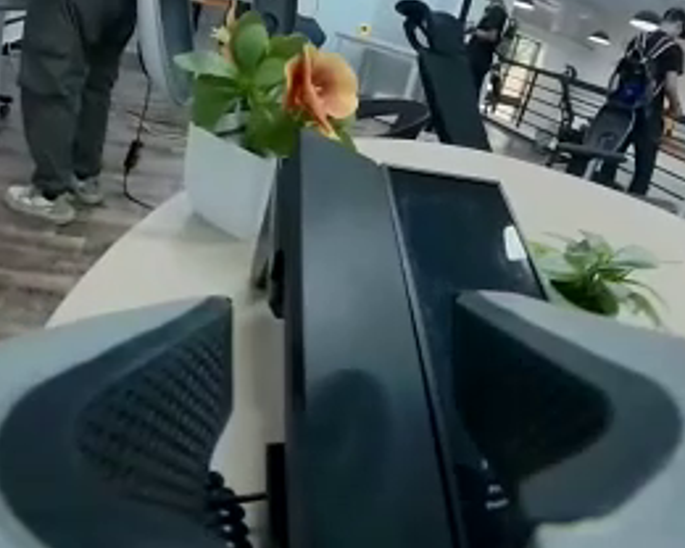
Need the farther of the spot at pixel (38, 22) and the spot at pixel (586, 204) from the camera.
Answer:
The spot at pixel (38, 22)
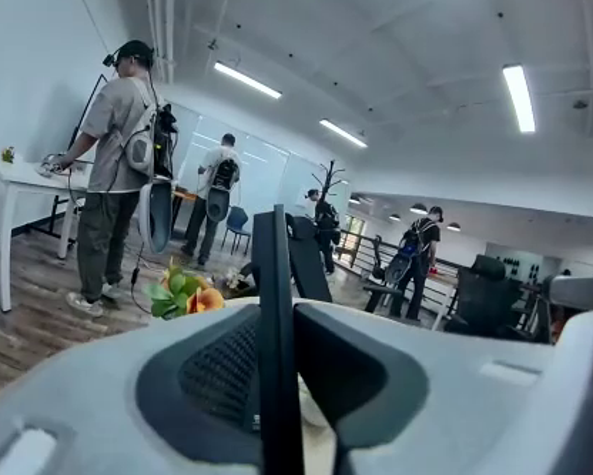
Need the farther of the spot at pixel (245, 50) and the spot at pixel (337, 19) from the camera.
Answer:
The spot at pixel (245, 50)
